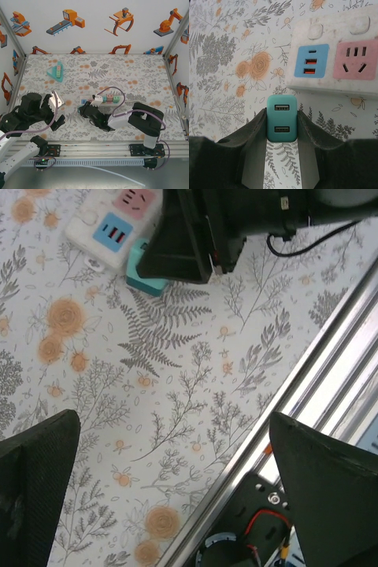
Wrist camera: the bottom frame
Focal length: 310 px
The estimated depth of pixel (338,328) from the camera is 35.5 cm.
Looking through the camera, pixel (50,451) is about 11.1 cm away.
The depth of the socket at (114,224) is 32.9 cm.
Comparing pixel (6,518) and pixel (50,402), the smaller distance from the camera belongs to pixel (6,518).
